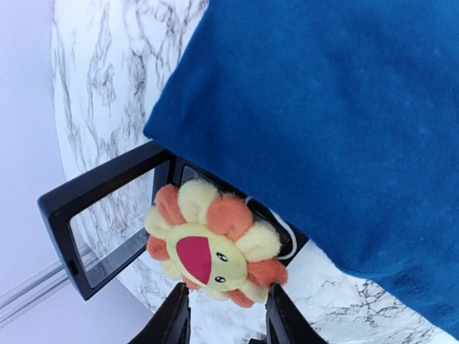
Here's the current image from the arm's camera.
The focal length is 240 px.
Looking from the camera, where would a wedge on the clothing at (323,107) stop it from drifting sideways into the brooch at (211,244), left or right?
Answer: left
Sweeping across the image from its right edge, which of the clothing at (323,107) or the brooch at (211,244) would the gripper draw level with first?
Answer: the clothing
